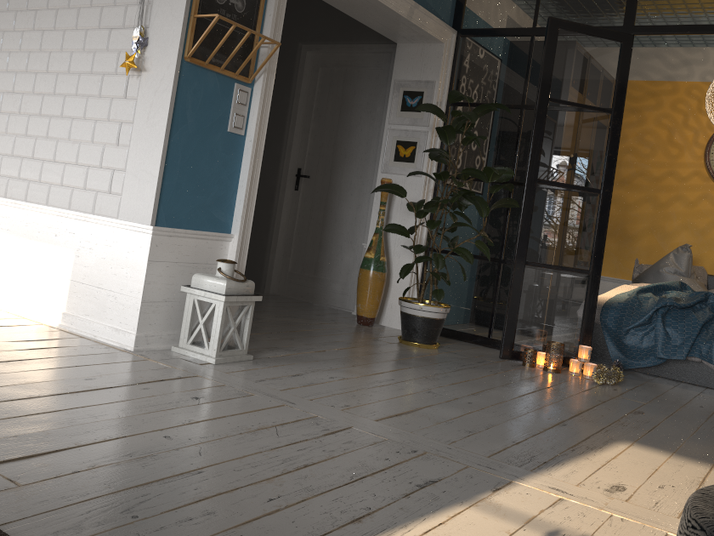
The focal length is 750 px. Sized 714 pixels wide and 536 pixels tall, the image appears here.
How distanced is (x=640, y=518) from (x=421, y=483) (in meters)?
0.67

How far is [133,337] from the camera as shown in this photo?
3568 millimetres

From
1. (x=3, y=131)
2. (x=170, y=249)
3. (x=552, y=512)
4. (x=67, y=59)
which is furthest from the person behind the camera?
(x=3, y=131)

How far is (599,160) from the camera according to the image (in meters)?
5.13

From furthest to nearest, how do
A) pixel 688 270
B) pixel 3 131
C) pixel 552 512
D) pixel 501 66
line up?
pixel 688 270 > pixel 501 66 > pixel 3 131 > pixel 552 512

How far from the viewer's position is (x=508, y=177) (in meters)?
5.25

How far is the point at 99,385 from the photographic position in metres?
2.88

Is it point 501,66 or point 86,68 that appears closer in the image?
point 86,68

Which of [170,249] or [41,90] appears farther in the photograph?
[41,90]

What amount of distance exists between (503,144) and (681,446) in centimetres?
276

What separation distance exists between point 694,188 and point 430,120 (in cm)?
318

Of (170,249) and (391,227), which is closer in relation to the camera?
(170,249)

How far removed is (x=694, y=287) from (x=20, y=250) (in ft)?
17.2

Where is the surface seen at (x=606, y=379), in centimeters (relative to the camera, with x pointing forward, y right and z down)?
(471, 152, 67)

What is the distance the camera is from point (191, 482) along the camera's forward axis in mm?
2072

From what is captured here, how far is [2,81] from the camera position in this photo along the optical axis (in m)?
4.21

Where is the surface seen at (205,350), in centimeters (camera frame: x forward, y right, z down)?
(362, -72, 39)

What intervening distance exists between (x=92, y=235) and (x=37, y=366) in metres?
0.94

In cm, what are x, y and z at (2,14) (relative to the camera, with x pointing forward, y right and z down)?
(425, -208, -149)

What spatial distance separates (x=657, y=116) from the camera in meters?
7.53

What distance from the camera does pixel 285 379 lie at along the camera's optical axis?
3479 millimetres

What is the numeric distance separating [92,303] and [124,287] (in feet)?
0.80

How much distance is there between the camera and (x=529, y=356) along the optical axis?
5.12m
